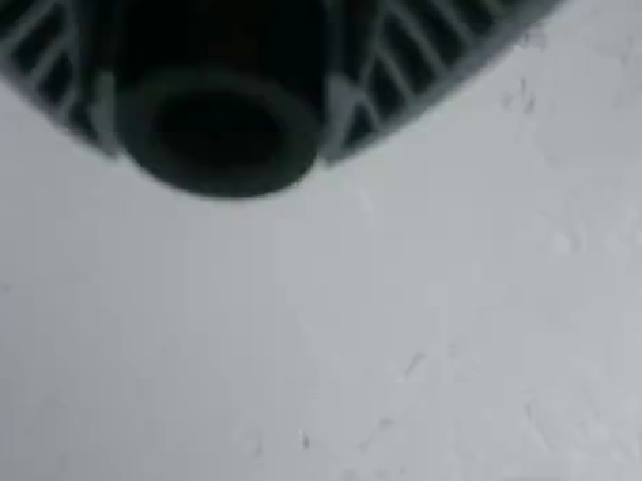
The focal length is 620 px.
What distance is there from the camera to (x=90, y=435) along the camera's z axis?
0.255 meters

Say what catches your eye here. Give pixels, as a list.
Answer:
- black sleeve (219,127)

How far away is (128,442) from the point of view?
254mm

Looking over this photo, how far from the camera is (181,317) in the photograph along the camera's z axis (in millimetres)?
263

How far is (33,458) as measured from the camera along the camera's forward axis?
25.5cm

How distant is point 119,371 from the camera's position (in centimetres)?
26.0

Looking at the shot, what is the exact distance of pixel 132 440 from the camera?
25.4cm

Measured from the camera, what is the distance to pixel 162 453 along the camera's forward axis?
0.826 feet

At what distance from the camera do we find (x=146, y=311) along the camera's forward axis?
26.5 centimetres
